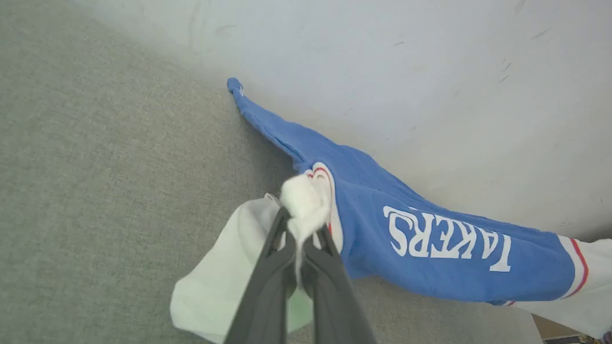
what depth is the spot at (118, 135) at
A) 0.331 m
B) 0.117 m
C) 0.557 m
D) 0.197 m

D) 0.197 m

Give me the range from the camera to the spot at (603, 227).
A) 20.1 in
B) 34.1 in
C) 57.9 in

B) 34.1 in

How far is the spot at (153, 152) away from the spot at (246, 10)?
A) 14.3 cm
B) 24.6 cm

B) 24.6 cm

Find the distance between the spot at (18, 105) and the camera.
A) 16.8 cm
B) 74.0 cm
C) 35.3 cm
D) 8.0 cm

A) 16.8 cm

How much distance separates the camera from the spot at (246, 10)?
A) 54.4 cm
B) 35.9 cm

B) 35.9 cm

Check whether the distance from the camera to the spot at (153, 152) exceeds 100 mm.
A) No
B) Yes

B) Yes

